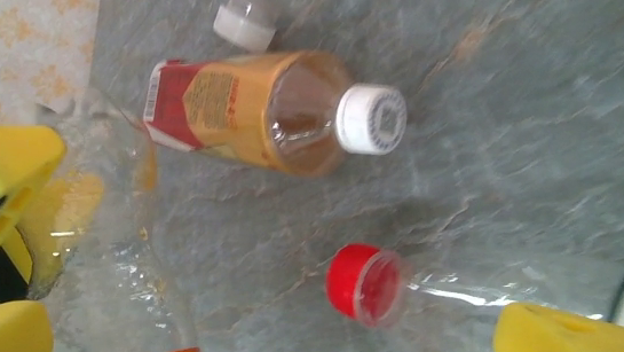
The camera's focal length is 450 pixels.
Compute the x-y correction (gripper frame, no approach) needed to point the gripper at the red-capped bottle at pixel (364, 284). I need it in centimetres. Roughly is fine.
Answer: Go 4 cm to the right and 5 cm down.
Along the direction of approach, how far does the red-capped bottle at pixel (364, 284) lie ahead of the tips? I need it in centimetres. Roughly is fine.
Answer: About 7 cm along the axis.
